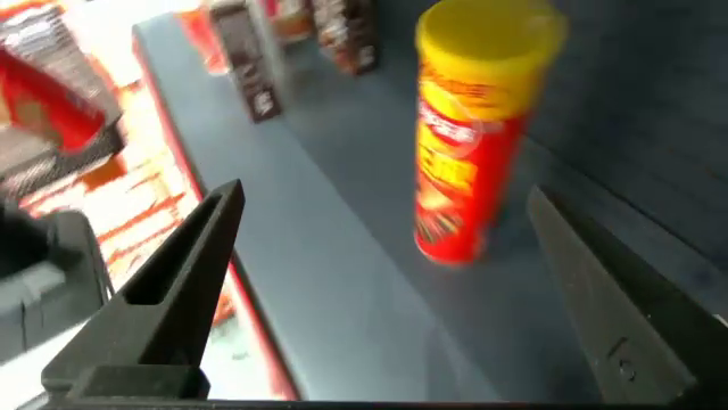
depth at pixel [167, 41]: 68.4 centimeters
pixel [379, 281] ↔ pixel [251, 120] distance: 28.7 centimeters
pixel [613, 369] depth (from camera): 8.0 centimeters
